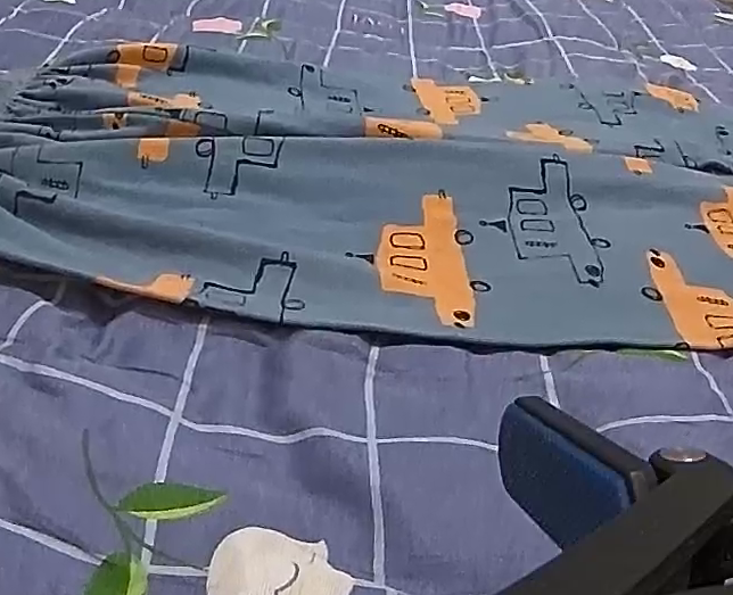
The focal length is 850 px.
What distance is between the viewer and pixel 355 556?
0.799 ft

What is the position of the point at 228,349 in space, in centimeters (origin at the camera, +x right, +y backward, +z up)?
(-5.1, -31.7, -2.0)

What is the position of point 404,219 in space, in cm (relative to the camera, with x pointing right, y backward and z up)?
(1.9, -41.2, 3.7)

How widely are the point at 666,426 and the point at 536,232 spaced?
0.504ft

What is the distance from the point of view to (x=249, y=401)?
298 millimetres

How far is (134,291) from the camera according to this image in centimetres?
32.5

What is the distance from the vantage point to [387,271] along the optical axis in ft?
1.24

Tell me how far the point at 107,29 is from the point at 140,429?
0.46 meters

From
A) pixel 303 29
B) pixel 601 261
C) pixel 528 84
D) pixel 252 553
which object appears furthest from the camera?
pixel 303 29

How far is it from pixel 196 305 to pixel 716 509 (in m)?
0.27

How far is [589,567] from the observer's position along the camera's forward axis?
0.256 feet

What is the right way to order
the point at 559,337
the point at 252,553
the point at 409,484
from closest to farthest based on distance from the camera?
the point at 252,553 → the point at 409,484 → the point at 559,337

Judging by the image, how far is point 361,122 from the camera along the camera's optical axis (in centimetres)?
44.7

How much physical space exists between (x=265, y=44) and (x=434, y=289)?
35.4 cm

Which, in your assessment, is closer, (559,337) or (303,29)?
(559,337)

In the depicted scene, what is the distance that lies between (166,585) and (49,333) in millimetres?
122

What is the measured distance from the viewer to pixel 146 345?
0.31 meters

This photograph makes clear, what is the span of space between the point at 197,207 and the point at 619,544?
0.33m

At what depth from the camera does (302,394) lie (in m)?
0.30

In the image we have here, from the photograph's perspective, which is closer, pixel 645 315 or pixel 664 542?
pixel 664 542

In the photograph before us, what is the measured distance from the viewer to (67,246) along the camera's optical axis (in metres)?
0.34

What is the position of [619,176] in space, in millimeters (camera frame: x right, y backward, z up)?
(139, -448, 62)

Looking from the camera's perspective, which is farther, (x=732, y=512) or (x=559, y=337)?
(x=559, y=337)
